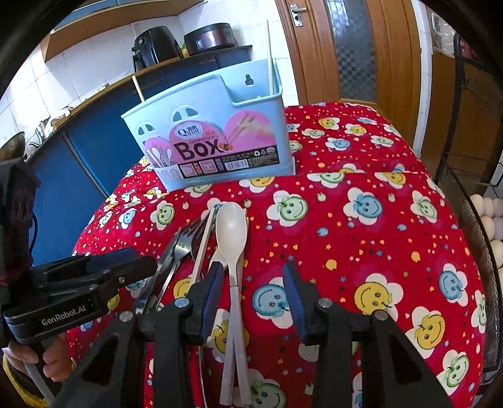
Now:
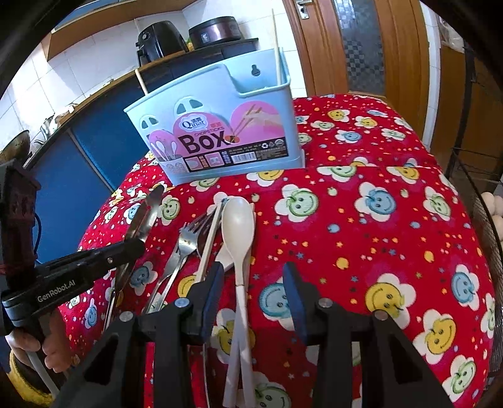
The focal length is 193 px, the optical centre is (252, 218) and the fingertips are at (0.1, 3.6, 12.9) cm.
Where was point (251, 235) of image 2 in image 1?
[244, 239]
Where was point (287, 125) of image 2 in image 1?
[278, 134]
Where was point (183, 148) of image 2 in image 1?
[178, 155]
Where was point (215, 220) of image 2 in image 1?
[208, 224]
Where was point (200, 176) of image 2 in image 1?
[194, 182]
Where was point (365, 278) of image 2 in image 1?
[353, 278]
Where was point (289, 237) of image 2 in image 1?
[280, 240]
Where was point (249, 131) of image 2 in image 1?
[242, 139]
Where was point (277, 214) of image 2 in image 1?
[268, 219]
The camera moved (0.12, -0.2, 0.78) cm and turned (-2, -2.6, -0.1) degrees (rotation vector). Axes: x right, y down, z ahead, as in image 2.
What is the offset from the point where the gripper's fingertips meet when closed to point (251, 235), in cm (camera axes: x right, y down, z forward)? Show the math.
Same point in image 1: (244, 239)
Lens distortion: small
Corrected for the turn = (244, 239) rotated by (2, 2.6, 0.1) degrees = (253, 232)
Disparity in y = 232 - 235 = -3 px, too small to triangulate
Depth: about 15.1 cm
Right of the camera = (x - centre x) * depth / focal length = (251 - 252) * 15.1 / 193 = -0.1 cm
Down from the camera = (y - centre y) * depth / focal length = (235 - 218) * 15.1 / 193 = 1.3 cm
From the fingertips = (right, down, depth) - fingertips = (-0.1, 1.3, 15.1) - (0.1, 3.6, 12.9) = (-0.2, -2.3, 2.2) cm
Between the fingers? no
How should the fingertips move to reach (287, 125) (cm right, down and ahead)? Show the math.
Same point in image 1: (278, 134)
Lens distortion: small
Corrected for the turn = (278, 134) rotated by (2, 2.6, 0.1) degrees = (288, 125)
Disparity in x = 288 - 287 = 1 px, too small to triangulate
Depth: about 16.9 cm
Right of the camera: about 3.4 cm
Down from the camera: about -9.0 cm
From the fingertips = (right, down, depth) - fingertips = (3.4, -9.0, 16.9) - (0.1, 3.6, 12.9) = (3.3, -12.6, 4.0) cm
Between the fingers? no
